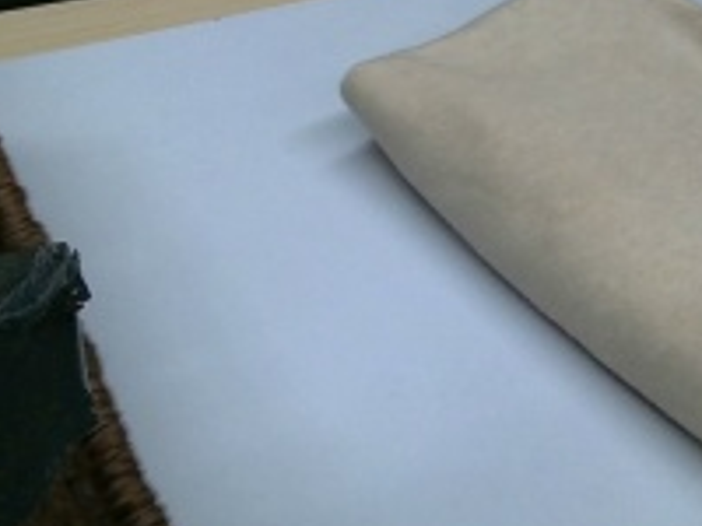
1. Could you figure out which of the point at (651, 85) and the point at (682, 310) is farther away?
the point at (651, 85)
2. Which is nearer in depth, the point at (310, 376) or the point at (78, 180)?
the point at (310, 376)
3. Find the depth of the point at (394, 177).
15.3 in
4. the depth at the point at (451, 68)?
14.9 in
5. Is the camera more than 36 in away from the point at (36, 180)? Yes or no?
no
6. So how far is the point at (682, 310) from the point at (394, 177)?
6.4 in
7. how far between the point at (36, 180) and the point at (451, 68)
8.1 in
